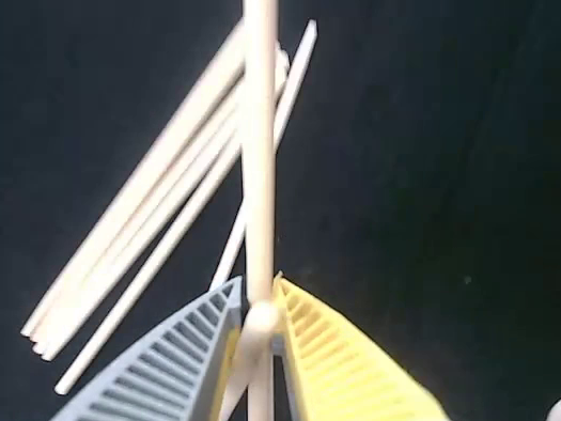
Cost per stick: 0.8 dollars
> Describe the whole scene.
Several thin, pale sticks lie in a loose pile on a very dark surface, mostly slanting from lower left to upper right. Two ribbed gripper fingers come in from the bottom and meet near the sticks, with one long stick running vertically up the middle of the view. The right side of the surface is mostly empty, apart from a small pale item at the lower right edge.
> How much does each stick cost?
Each stick costs 0.8 dollars.
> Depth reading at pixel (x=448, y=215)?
approx. 24.1 centimeters
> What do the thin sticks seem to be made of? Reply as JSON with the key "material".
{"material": "wood"}
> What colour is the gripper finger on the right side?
The right gripper finger is yellow.
